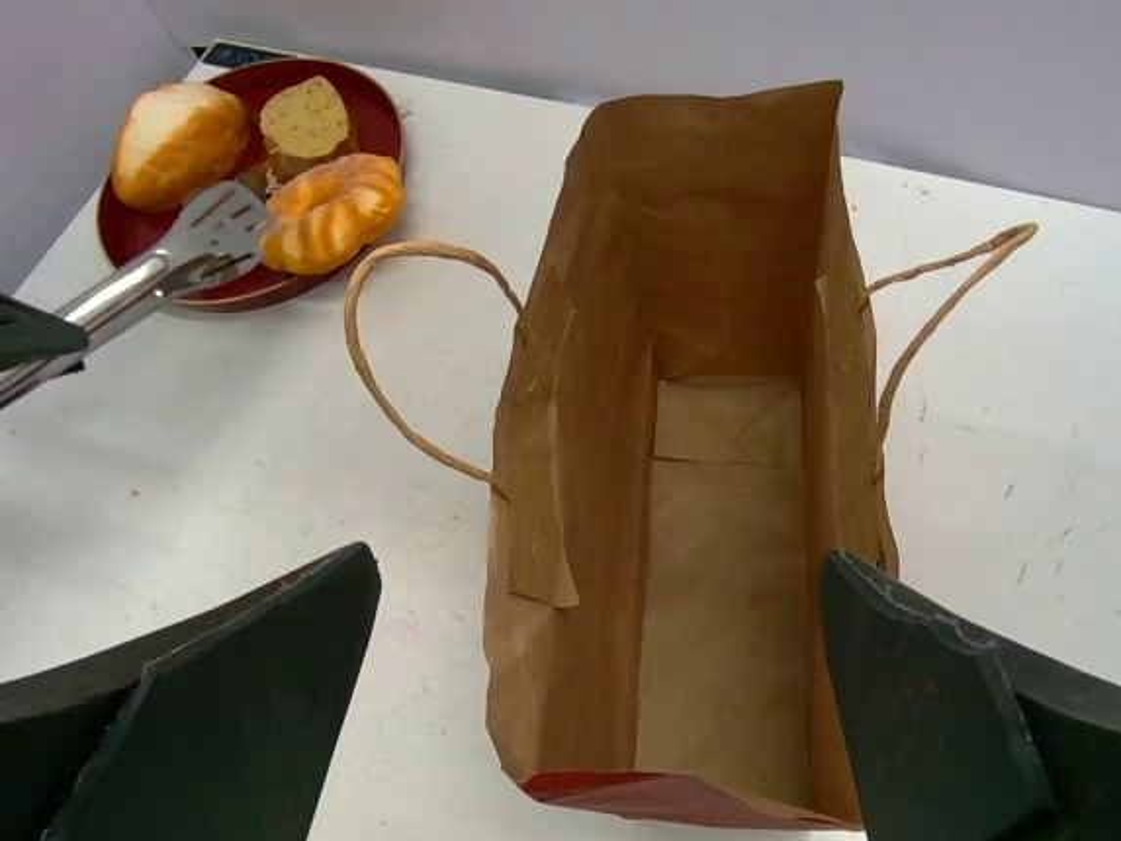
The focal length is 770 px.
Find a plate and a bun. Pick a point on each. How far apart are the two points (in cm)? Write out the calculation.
Plate: pixel (128, 233), depth ≈ 73.0 cm
Bun: pixel (184, 132), depth ≈ 70.9 cm
Offset in the image plane ≈ 11.1 cm
Depth offset = 73.0 - 70.9 = 2.1 cm
Total distance = sqrt(offset in the image plane^2 + depth offset^2) = sqrt(11.1^2 + 2.1^2) = 11.3 cm
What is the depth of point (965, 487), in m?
0.54
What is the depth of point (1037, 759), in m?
0.07
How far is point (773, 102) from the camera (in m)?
0.36
